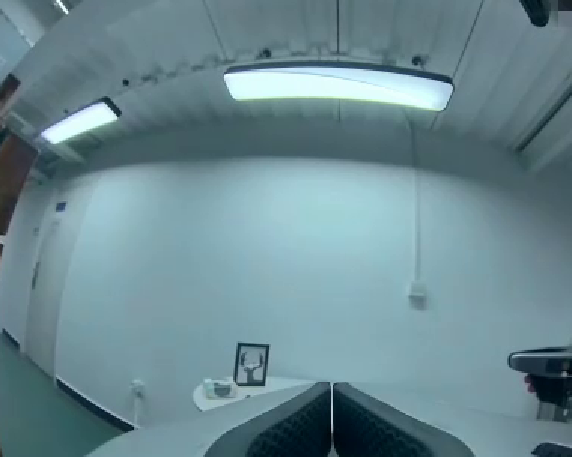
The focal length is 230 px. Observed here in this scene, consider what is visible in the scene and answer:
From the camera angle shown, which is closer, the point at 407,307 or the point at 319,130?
the point at 407,307

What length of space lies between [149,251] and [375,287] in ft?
5.40

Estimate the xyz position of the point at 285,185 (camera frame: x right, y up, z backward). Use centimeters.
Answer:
(-0.8, 29.7, -160.2)

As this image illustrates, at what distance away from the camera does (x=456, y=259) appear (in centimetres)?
114.4

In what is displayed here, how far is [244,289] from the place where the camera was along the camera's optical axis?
138.1 cm

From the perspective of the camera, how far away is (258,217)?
155.1 centimetres

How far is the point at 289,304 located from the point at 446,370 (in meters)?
1.00

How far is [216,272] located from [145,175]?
1.28 m

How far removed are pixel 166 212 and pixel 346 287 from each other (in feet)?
4.86

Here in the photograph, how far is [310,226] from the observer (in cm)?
143.8

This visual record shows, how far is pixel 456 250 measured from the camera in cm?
116.5

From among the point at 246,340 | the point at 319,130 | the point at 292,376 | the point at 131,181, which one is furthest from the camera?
the point at 131,181

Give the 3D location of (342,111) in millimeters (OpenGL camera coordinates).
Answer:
(407, 920, -1692)

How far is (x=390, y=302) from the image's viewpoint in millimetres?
1144

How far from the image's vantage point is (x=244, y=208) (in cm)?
160.6

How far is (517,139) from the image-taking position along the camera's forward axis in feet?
4.17

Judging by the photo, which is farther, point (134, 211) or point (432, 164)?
point (134, 211)

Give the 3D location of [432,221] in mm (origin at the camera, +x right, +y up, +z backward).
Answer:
(920, 73, -1271)

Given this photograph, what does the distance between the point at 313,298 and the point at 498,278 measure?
119.9 cm

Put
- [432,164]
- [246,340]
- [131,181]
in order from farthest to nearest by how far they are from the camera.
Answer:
[131,181], [432,164], [246,340]

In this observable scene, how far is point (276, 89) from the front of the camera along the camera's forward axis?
121.6 centimetres

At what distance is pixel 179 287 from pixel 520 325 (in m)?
2.28

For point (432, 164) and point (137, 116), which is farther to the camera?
point (137, 116)
